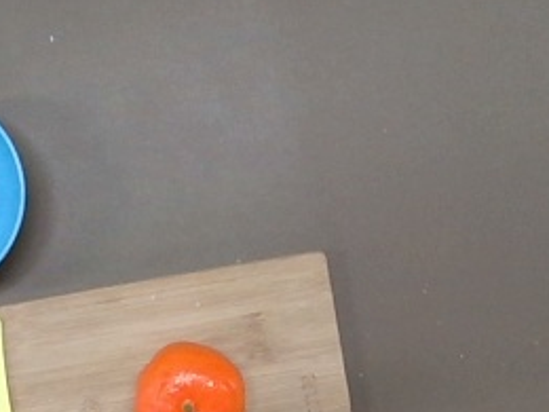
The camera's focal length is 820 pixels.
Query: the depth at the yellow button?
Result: I don't see any yellow button in this image.
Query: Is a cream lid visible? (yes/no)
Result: No.
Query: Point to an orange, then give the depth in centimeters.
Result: (193, 398), 50.0 centimetres
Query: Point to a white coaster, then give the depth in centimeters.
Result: I can't answer that: there isn't a white coaster in the photo.
